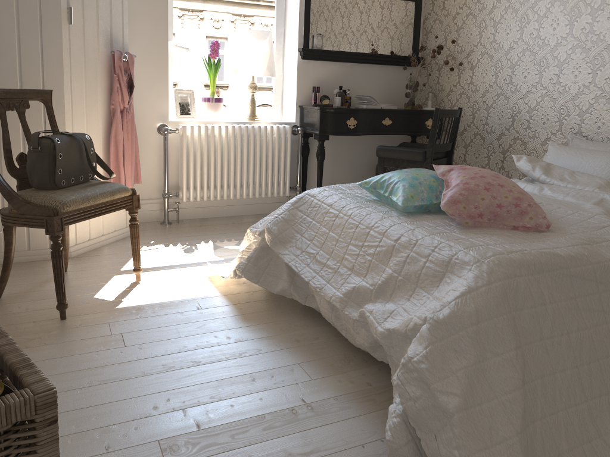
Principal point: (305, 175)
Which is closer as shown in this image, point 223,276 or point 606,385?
point 606,385

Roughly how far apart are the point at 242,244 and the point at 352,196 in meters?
0.66

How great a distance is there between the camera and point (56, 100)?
268cm

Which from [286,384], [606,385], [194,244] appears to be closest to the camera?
[606,385]

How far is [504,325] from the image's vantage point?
4.14ft

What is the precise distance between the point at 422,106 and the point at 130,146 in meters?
2.42

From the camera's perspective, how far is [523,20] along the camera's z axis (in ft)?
11.2

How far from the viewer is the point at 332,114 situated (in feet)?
12.0

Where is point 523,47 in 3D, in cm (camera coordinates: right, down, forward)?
(142, -84, 343)

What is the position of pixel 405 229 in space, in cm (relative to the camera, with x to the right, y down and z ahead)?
(32, 17, 170)

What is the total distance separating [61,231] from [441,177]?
1463mm

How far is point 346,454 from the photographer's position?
136 cm

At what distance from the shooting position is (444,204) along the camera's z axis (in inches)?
67.7

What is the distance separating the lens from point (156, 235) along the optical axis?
330 centimetres

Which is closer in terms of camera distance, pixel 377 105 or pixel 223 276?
pixel 223 276

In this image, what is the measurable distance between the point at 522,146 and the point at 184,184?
2260mm

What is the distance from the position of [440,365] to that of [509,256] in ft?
1.25

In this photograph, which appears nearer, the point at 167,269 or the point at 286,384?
the point at 286,384

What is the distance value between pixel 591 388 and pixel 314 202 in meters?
1.22

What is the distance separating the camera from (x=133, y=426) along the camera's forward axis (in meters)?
1.44

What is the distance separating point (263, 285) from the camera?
222cm

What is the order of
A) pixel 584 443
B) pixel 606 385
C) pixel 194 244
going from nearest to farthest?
pixel 584 443 → pixel 606 385 → pixel 194 244

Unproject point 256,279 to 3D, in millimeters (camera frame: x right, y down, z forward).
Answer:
(-205, 440, 2225)
